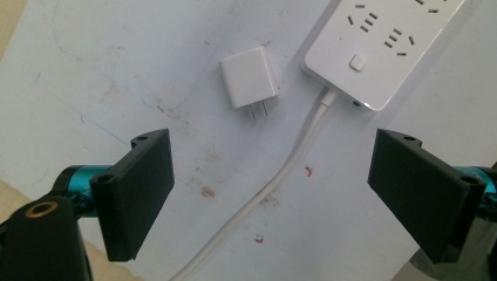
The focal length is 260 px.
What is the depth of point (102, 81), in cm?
27.7
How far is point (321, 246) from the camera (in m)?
0.278
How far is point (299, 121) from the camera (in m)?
0.263
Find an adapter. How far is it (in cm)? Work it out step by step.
Location: (249, 76)
Edges: (241, 52), (256, 100)
Size in the image = √((256 − 241)² + (100 − 52)²) = 50 px
Physical size ≈ 4.7 cm
Distance = focal length × physical size / size in the image = 260 × 4.7 / 50 = 24.4 cm
